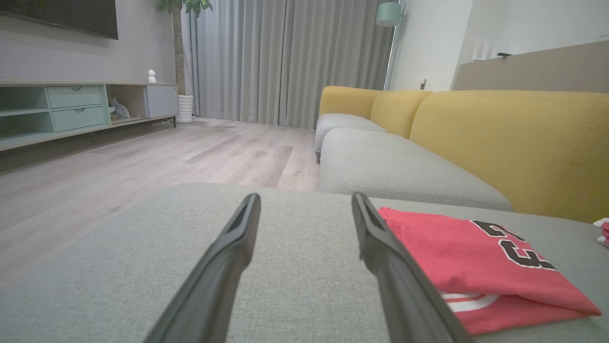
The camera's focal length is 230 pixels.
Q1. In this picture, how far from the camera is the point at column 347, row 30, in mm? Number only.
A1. 3246

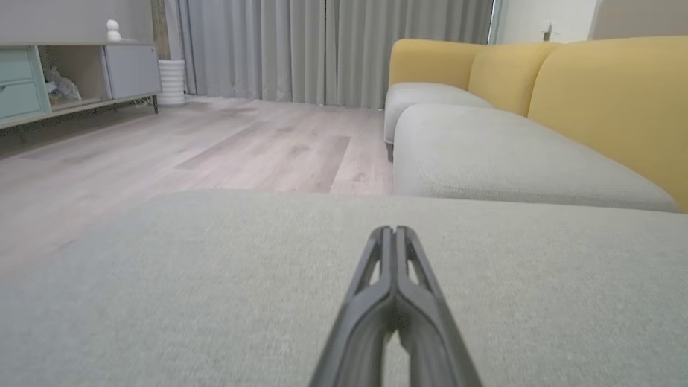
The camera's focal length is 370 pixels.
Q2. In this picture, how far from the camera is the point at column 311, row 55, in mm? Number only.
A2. 3633

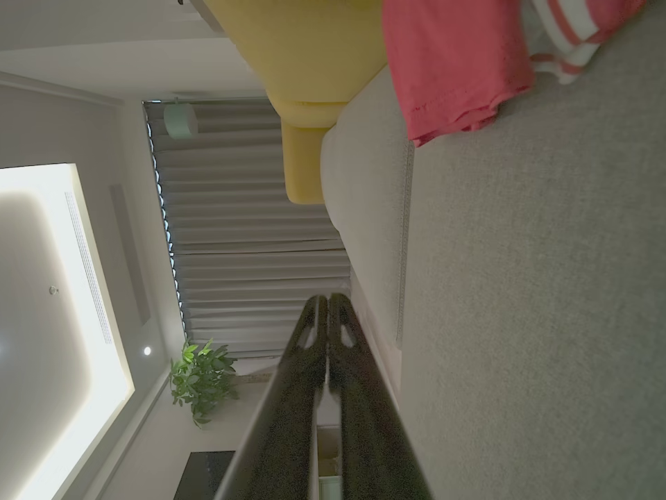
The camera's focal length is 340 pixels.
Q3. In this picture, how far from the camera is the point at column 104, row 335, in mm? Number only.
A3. 2728

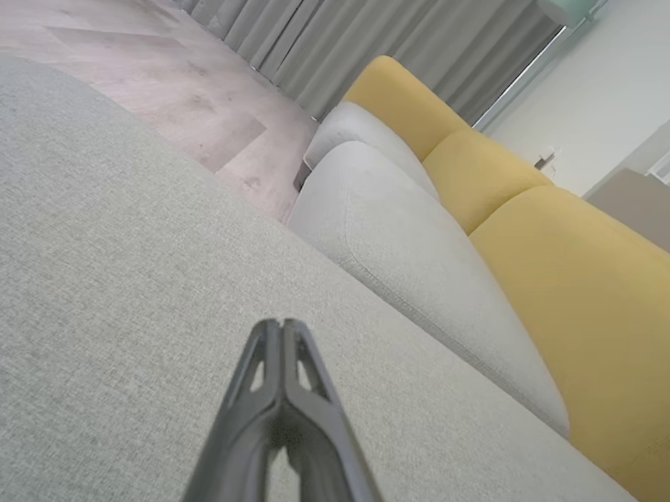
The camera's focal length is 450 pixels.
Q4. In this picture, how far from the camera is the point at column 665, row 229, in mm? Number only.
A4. 1474

